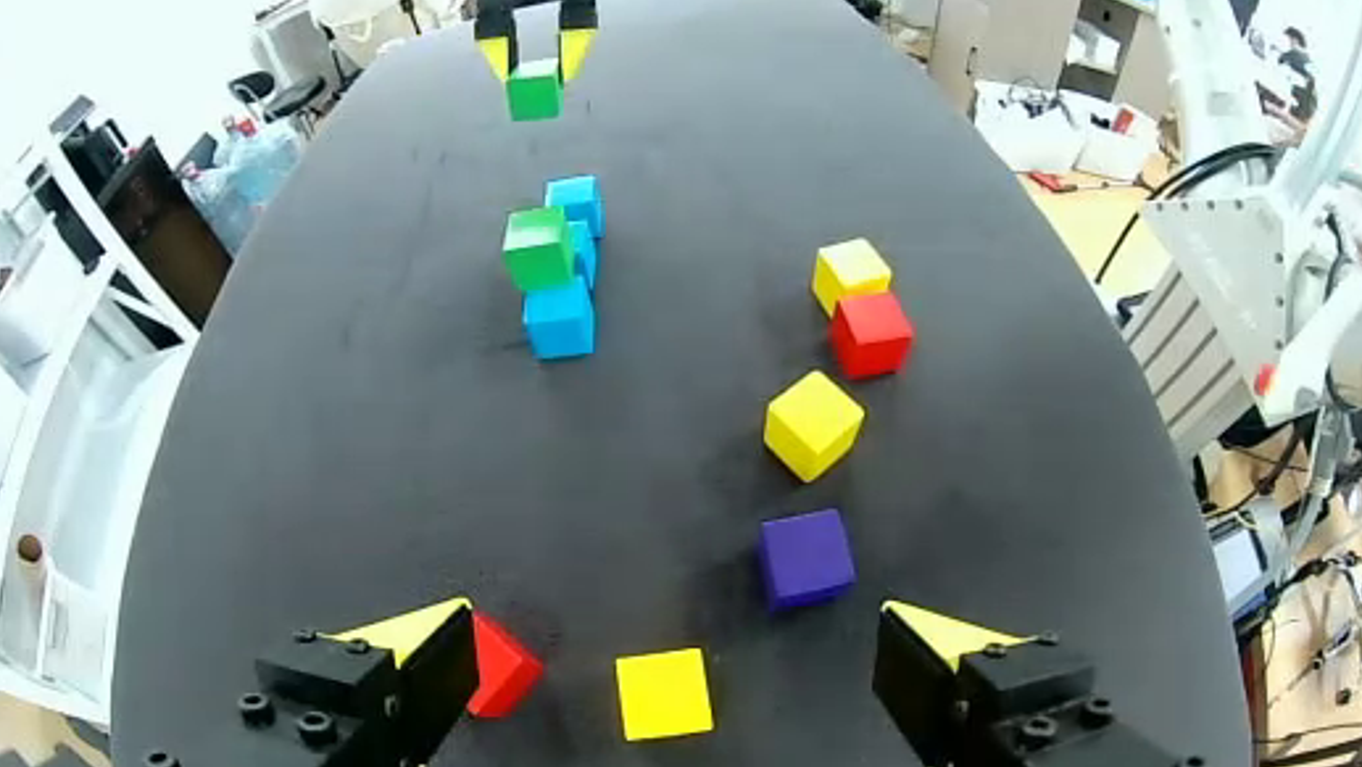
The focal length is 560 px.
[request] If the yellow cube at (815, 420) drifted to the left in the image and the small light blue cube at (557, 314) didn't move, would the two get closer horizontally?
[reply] yes
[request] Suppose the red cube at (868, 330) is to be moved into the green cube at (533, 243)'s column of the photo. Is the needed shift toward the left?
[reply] yes
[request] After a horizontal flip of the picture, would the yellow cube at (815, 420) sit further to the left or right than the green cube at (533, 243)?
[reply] left
